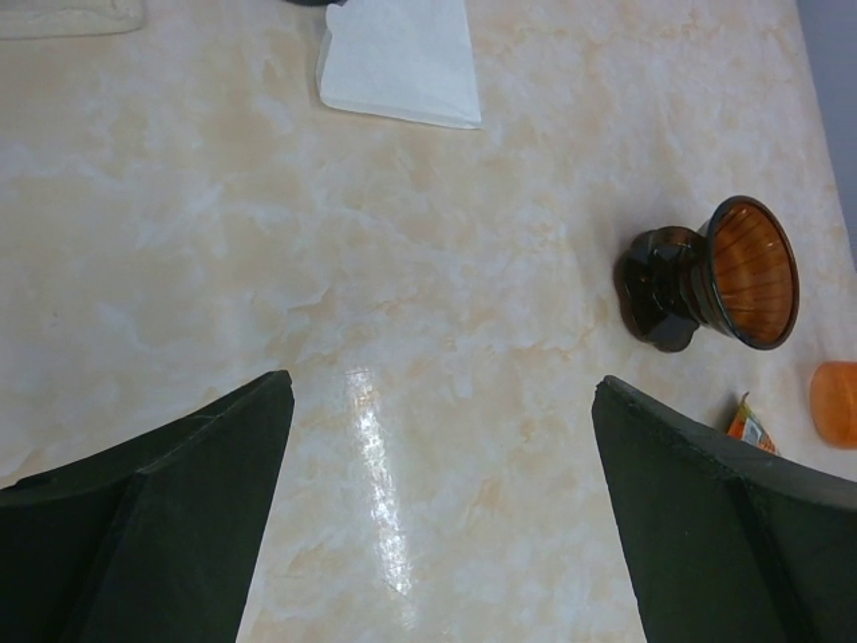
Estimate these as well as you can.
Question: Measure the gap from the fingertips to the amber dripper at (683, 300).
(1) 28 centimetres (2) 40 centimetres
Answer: 1

